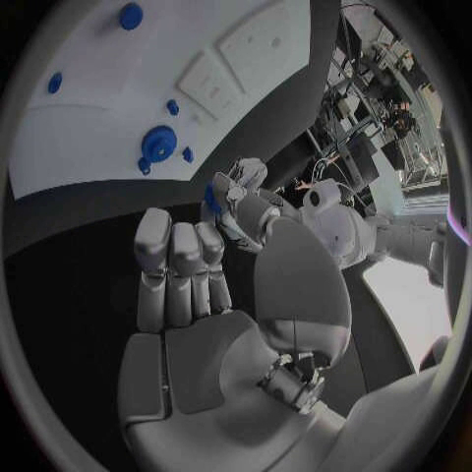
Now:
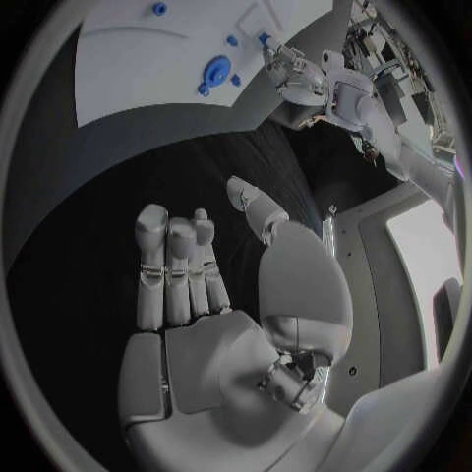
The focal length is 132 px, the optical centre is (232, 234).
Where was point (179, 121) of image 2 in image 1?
[124, 196]
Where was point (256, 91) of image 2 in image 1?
[220, 164]
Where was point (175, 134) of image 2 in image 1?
[122, 207]
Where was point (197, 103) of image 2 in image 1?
[142, 178]
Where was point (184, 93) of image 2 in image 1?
[122, 169]
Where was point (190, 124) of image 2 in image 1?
[139, 198]
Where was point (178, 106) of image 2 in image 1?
[118, 182]
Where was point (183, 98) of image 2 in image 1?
[122, 174]
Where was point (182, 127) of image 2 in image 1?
[130, 201]
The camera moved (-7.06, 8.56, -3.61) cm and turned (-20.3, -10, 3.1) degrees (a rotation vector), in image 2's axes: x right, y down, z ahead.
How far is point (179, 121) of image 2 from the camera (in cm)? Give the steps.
Same point in image 1: (124, 196)
Lens distortion: too large to triangulate
Depth by eye ≈ 26.3 cm
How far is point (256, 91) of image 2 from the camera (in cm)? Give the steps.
Same point in image 1: (220, 164)
Lens distortion: too large to triangulate
Depth by eye ≈ 35.1 cm
